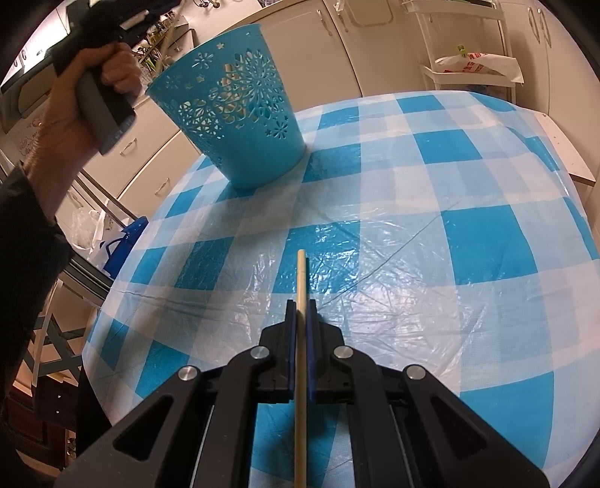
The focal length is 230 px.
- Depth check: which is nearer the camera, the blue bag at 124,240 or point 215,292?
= point 215,292
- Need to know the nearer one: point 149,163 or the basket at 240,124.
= basket at 240,124
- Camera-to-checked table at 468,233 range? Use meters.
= 0.115
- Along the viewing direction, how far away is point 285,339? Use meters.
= 0.083
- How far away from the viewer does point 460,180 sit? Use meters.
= 0.139
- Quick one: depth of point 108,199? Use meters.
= 0.720
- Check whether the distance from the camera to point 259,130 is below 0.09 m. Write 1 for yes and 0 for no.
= 0
